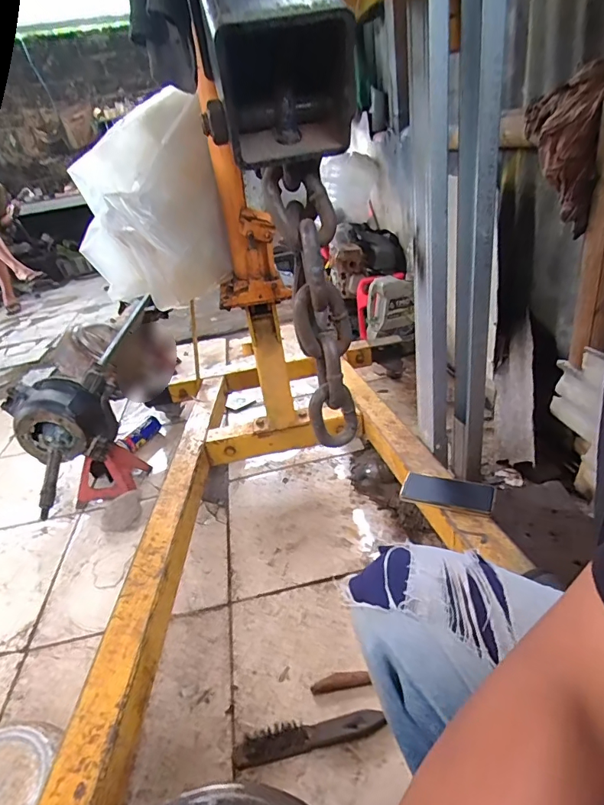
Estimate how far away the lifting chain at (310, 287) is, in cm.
29.5
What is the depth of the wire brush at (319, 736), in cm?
68.3
